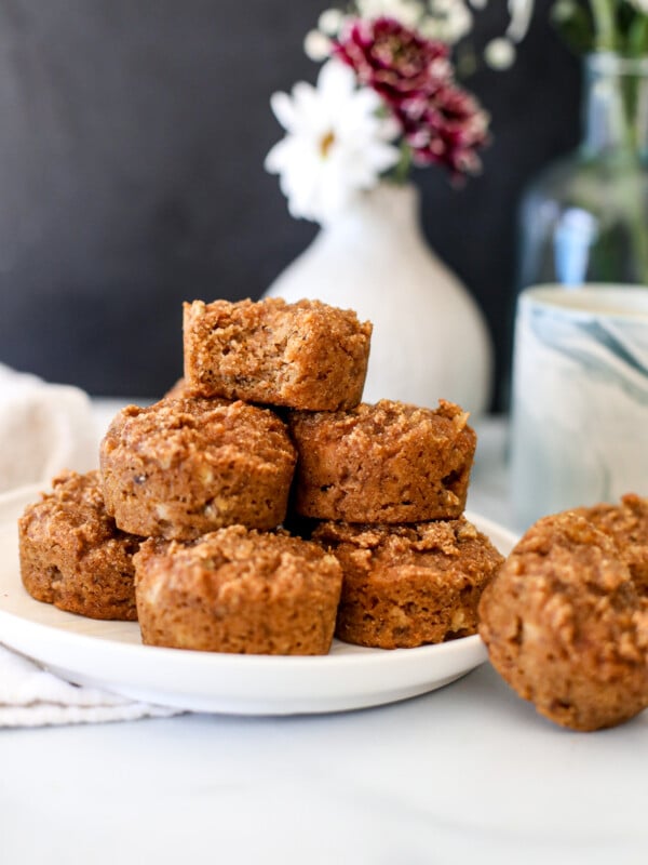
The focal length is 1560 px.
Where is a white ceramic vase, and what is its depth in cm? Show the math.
Pixel: (397, 302)
Endpoints: (337, 217), (480, 412)
Apparent size = sqrt((480 - 337)^2 + (412 - 217)^2) = 242 px
Physical size ≈ 12.0 cm
Distance from the camera = focal length * physical size / apparent size = 1560 * 12.0 / 242 = 77.4 cm
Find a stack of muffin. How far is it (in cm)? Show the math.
Pixel: (262, 481)
Endpoints: (23, 517), (467, 488)
Apparent size = sqrt((467 - 23)^2 + (517 - 488)^2) = 445 px
Physical size ≈ 16.0 cm
Distance from the camera = focal length * physical size / apparent size = 1560 * 16.0 / 445 = 56.1 cm
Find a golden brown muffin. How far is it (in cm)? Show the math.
Pixel: (239, 593)
Endpoints: (137, 588), (338, 597)
Apparent size = sqrt((338 - 137)^2 + (597 - 588)^2) = 201 px
Physical size ≈ 6.8 cm
Distance from the camera = focal length * physical size / apparent size = 1560 * 6.8 / 201 = 52.8 cm
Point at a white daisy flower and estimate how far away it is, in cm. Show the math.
Pixel: (329, 144)
Endpoints: (312, 220), (347, 68)
Apparent size = sqrt((347 - 312)^2 + (220 - 68)^2) = 156 px
Physical size ≈ 7.5 cm
Distance from the camera = focal length * physical size / apparent size = 1560 * 7.5 / 156 = 75.0 cm
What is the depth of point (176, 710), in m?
0.540
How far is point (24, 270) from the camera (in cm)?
89.8
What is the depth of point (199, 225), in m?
0.890
